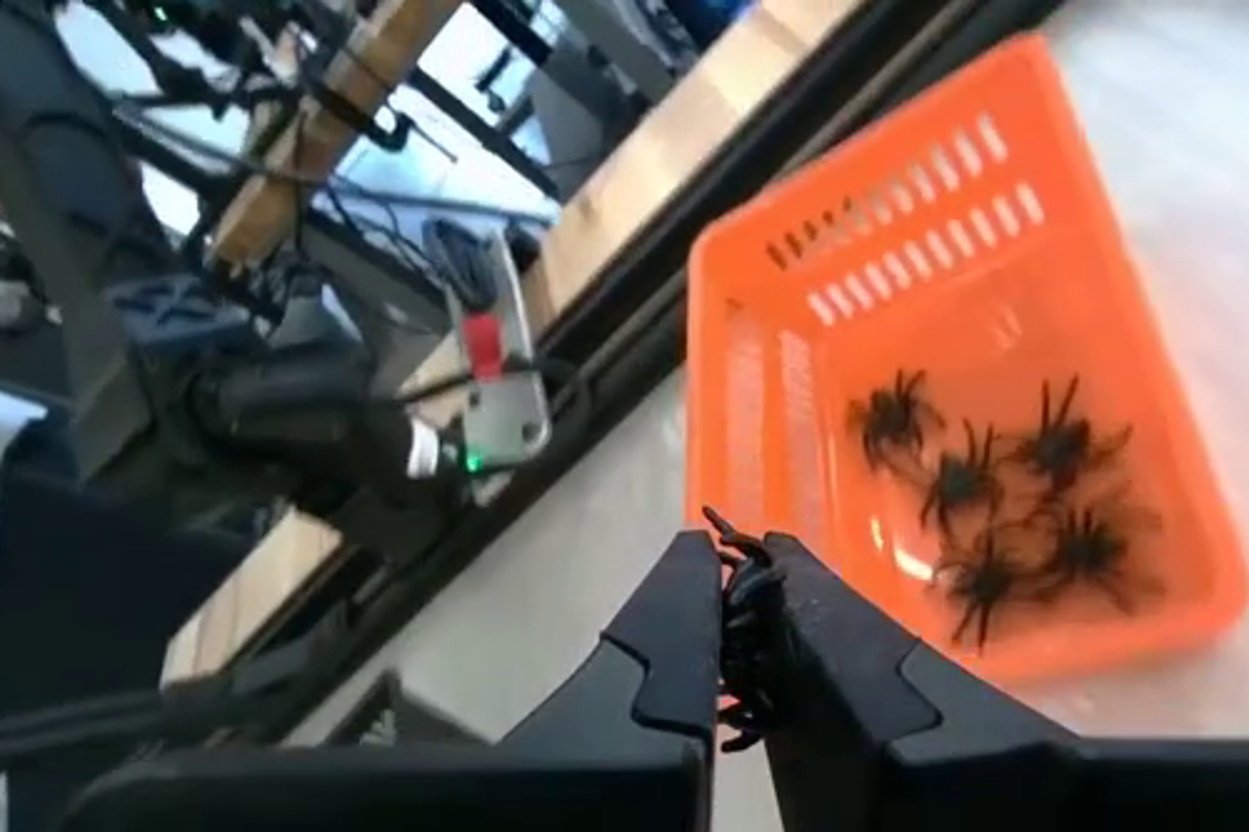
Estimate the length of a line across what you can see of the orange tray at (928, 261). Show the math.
Real size ≈ 14.9 cm
Edges: (822, 160), (1026, 681)
Apparent size = √((1026 − 822)² + (681 − 160)²) = 560 px
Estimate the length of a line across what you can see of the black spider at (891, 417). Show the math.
Real size ≈ 2.1 cm
Edges: (860, 431), (925, 404)
Apparent size = √((925 − 860)² + (431 − 404)²) = 70 px
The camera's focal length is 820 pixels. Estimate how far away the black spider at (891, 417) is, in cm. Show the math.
Distance = focal length × real size / apparent size = 820 × 2.1 / 70 = 24.6 cm
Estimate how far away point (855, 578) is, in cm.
23.1
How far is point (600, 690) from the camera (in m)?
0.067
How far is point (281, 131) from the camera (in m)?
1.315
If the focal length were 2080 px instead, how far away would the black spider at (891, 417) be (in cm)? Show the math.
Distance = focal length × real size / apparent size = 2080 × 2.1 / 70 = 62.4 cm
